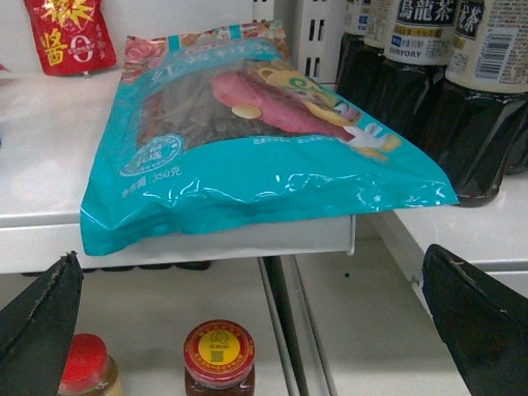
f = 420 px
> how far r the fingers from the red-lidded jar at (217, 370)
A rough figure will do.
31 cm
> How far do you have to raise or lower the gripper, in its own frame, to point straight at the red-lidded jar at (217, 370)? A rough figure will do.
down by 27 cm
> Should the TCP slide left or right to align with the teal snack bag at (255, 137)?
right
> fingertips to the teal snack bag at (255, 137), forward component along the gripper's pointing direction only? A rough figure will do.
15 cm
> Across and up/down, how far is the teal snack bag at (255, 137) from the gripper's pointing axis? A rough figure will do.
right by 2 cm, then down by 3 cm
